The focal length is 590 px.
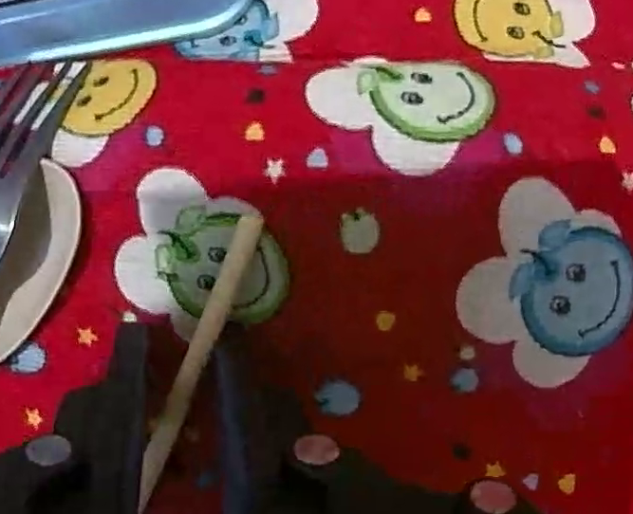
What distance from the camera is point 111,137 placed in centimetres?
12.2

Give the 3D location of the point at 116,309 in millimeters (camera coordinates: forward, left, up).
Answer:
(124, 44, -12)

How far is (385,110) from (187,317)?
0.06m

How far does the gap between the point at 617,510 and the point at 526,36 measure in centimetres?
11.3

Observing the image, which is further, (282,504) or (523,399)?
(523,399)

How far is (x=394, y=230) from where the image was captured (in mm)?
115

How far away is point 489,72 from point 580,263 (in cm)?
4.6

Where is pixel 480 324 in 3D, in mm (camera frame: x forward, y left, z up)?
(114, -33, -14)

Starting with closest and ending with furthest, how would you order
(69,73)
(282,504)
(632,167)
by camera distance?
(282,504) < (632,167) < (69,73)

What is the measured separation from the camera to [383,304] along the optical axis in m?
0.12

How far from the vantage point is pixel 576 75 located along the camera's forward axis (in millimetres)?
122

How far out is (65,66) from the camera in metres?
0.13

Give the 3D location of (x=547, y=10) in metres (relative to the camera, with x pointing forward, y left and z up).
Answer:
(0.133, -0.063, 0.060)

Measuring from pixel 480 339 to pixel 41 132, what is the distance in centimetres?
10.8

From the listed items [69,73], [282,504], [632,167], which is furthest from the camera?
[69,73]

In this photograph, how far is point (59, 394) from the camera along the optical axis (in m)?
0.12

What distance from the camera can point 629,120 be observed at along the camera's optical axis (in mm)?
115

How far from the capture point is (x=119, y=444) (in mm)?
83

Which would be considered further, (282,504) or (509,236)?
(509,236)

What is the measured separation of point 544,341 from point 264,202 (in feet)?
0.21

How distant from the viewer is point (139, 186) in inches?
4.74

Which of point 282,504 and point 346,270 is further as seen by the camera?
point 346,270

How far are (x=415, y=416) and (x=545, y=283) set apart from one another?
0.04 metres
